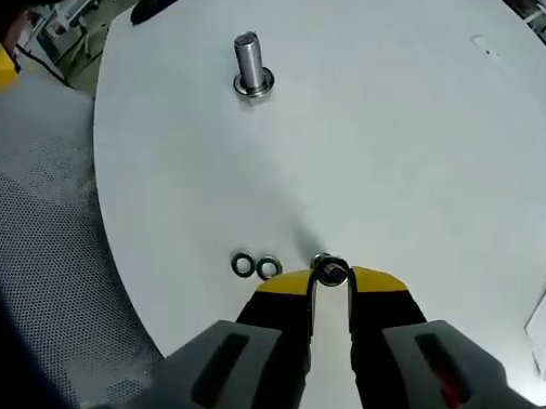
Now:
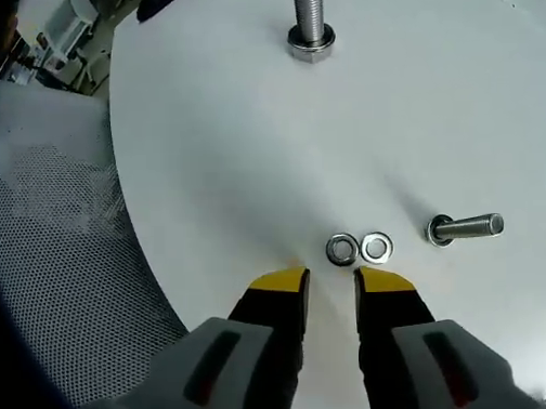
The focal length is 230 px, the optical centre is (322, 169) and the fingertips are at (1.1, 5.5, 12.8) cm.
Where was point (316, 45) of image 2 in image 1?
[256, 91]
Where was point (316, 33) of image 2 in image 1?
[256, 81]
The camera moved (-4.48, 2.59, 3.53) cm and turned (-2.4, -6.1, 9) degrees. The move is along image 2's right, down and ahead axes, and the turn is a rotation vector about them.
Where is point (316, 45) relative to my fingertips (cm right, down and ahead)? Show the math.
Match in image 1: (256, 91)
Lens distortion: too large to triangulate
Depth by eye ~ 15.5 cm
Right of the camera ~ -0.4 cm
Down from the camera ~ -9.3 cm
From the fingertips = (right, down, depth) - fingertips = (-0.4, -9.3, 15.5) - (1.1, 5.5, 12.8) = (-1.5, -14.8, 2.7) cm
Would closing now pinch that exact spot? no
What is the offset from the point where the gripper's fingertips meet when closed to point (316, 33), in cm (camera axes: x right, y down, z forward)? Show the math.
Match in image 1: (256, 81)
Lens distortion: too large to triangulate
Depth by eye ~ 14.8 cm
Right of the camera ~ -0.4 cm
Down from the camera ~ -10.0 cm
From the fingertips = (right, down, depth) - fingertips = (-0.4, -10.0, 14.8) - (1.1, 5.5, 12.8) = (-1.5, -15.5, 2.0) cm
Would closing now pinch that exact spot? no
